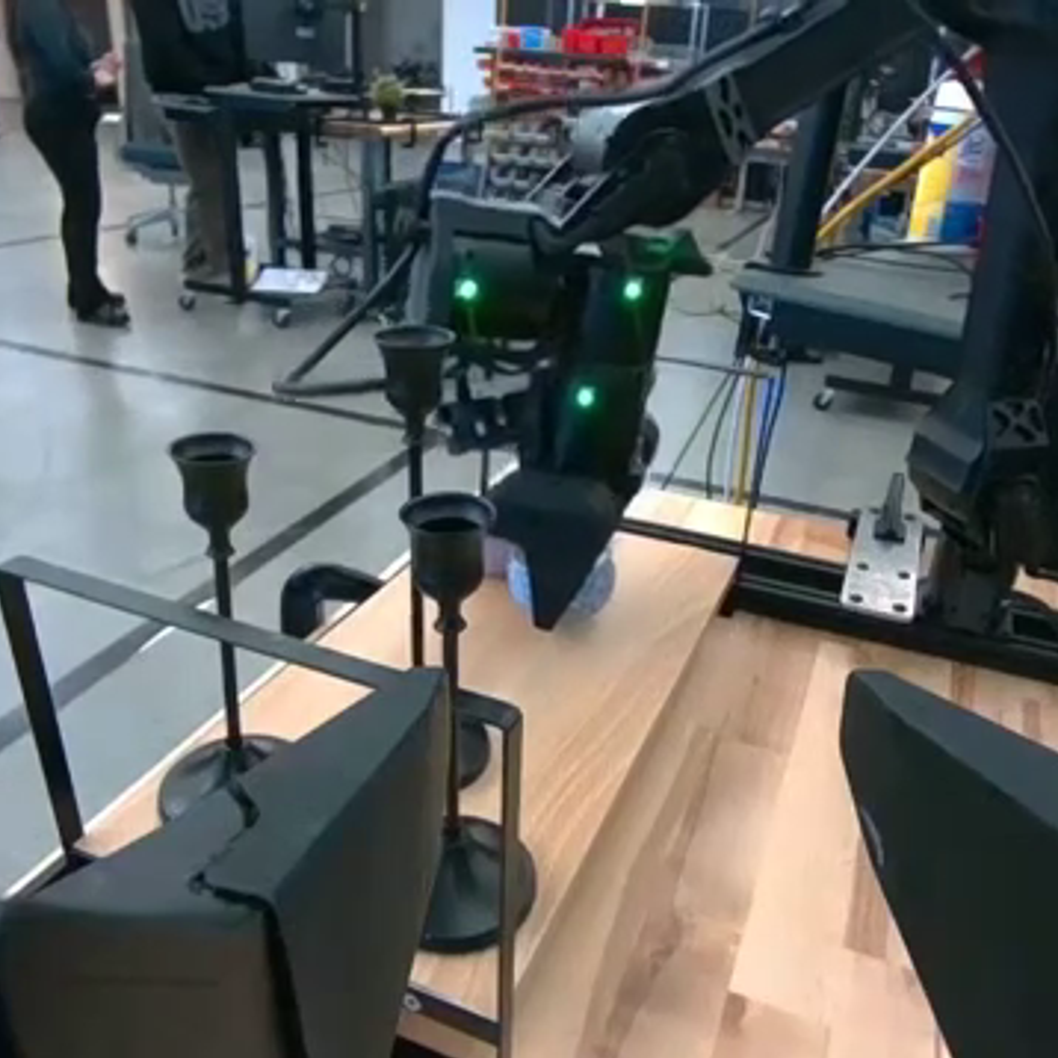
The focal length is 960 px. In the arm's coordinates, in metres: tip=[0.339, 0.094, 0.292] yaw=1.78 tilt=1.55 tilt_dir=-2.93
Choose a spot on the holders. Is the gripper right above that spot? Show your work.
Holders: pixel (427, 562)
Going straight down, the gripper lands: below the image
Offset right in the image ≈ -0.060 m
Offset up in the image ≈ 0.264 m
Image right, in the arm's axes = (cos(yaw), sin(yaw)) = (cos(1.78), sin(1.78)) = (-0.208, 0.978)
Image up, in the arm's axes = (-sin(yaw), cos(yaw)) = (-0.978, -0.208)
Move = offset right × image right + offset up × image up = -0.060 × (-0.208, 0.978) + 0.264 × (-0.978, -0.208) = (-0.246, -0.114) m
New position = tip + move = (0.339, 0.094) + (-0.246, -0.114) = (0.093, -0.020) m
Length of the move = √((-0.246)² + (-0.114)²) = 0.271 m
Lined up (within 0.02 m)? 0.271 ≥ 0.02, so no
